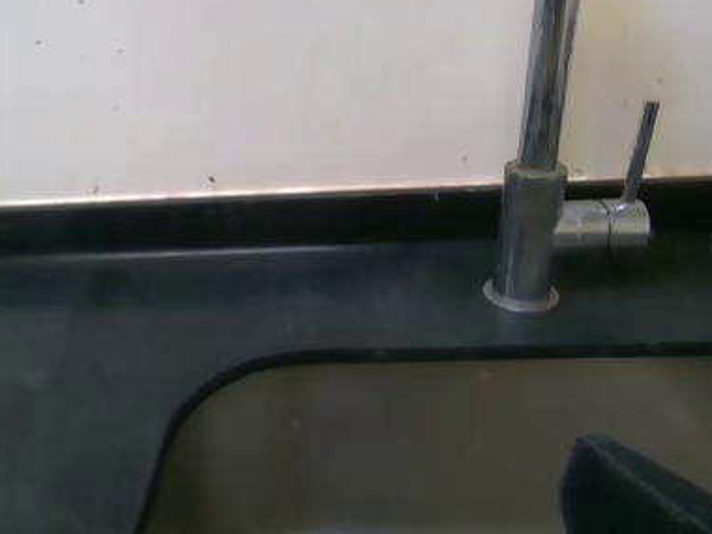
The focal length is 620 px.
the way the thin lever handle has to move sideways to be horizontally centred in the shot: left.
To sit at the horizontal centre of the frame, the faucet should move left.
